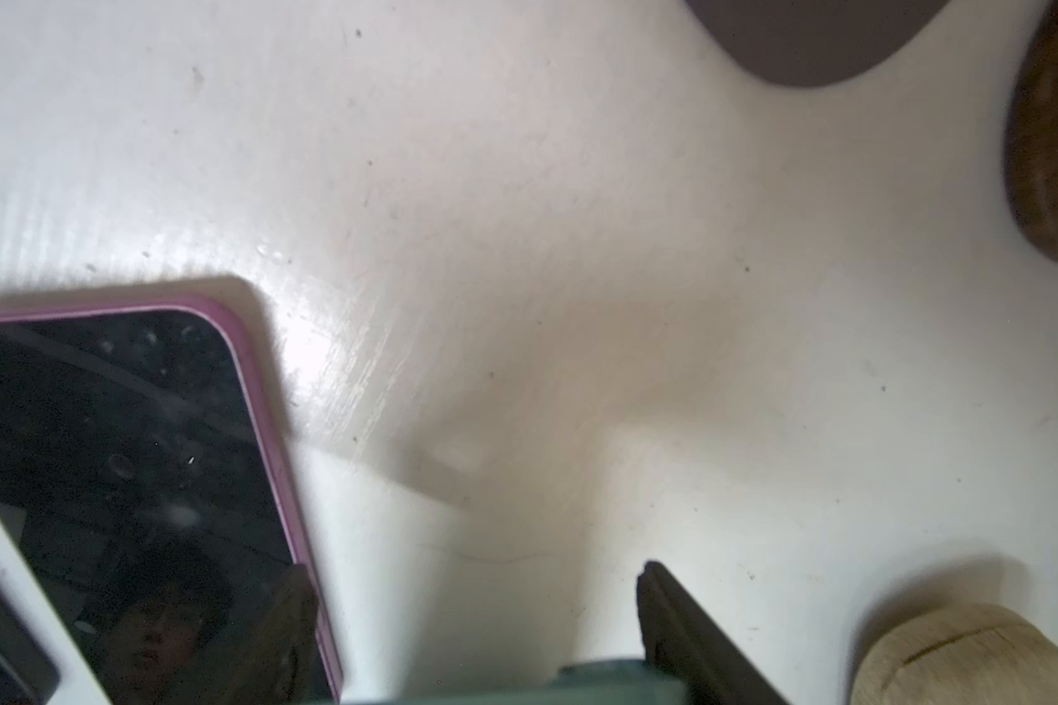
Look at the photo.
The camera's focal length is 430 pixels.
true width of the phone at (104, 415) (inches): 3
